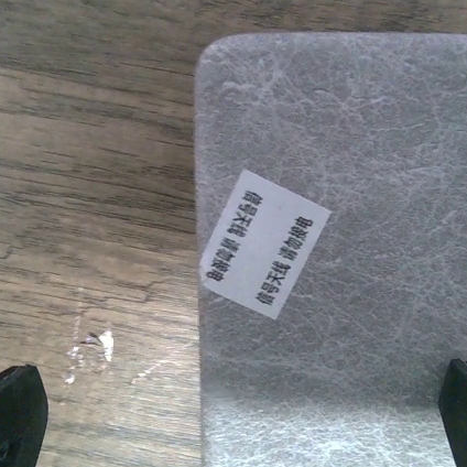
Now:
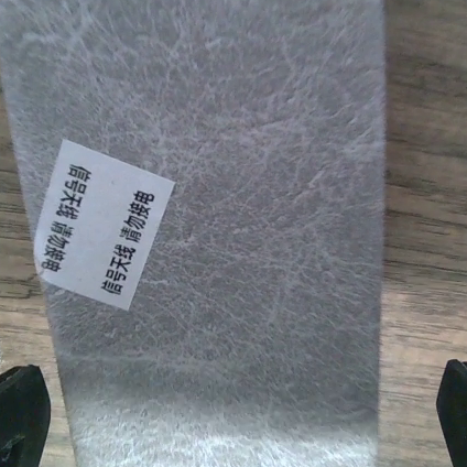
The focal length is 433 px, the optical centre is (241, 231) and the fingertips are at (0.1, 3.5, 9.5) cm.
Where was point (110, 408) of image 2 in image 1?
[245, 407]
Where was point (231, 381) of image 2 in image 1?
[355, 390]
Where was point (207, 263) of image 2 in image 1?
[349, 283]
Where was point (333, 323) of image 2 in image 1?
[450, 343]
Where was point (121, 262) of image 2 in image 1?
[276, 277]
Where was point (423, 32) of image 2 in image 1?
out of view
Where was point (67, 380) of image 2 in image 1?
[211, 379]
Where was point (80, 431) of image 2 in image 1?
[215, 427]
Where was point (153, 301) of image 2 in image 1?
[298, 312]
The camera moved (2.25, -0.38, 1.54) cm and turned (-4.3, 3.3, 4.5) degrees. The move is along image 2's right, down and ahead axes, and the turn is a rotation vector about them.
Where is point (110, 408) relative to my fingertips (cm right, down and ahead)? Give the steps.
Same point in image 1: (245, 407)
Lens distortion: small
Without the rotation = (245, 407) rotated by (4.3, -3.3, -4.5) degrees = (232, 370)
Shift in x = 232 - 110 = 122 px
Pixels from centre = 232 - 241 = -9 px
Depth = (focal length * move right - pixels from centre * move ahead) / shift = (433 * 2.25 - (-9) * 1.54) / 122 = (974.25 - (-13.86)) / 122 = 988.11 / 122 = 8.1 cm
Right of the camera = (x - centre x) * depth / focal length = (110 - 241) * 8.1 / 433 = -2.5 cm
Down from the camera = (y - centre y) * depth / focal length = (408 - 231) * 8.1 / 433 = 3.3 cm
From the fingertips = (right, down, depth) - fingertips = (-2.5, 3.3, 8.1) - (0.1, 3.5, 9.5) = (-2.6, -0.2, -1.4) cm
Between the fingers? maybe
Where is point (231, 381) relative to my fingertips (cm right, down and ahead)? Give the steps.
Same point in image 1: (355, 390)
Lens distortion: small
Without the rotation = (355, 390) rotated by (4.3, -3.3, -4.5) degrees = (337, 344)
Shift in x = 337 - 231 = 106 px
Pixels from centre = 337 - 241 = 96 px
Depth = (focal length * move right - pixels from centre * move ahead) / shift = (433 * 2.25 - 96 * 1.54) / 106 = (974.25 - 147.84) / 106 = 826.41 / 106 = 7.8 cm
Right of the camera = (x - centre x) * depth / focal length = (231 - 241) * 7.8 / 433 = -0.2 cm
Down from the camera = (y - centre y) * depth / focal length = (381 - 231) * 7.8 / 433 = 2.7 cm
From the fingertips = (right, down, depth) - fingertips = (-0.2, 2.7, 7.8) - (0.1, 3.5, 9.5) = (-0.3, -0.8, -1.7) cm
Between the fingers? maybe
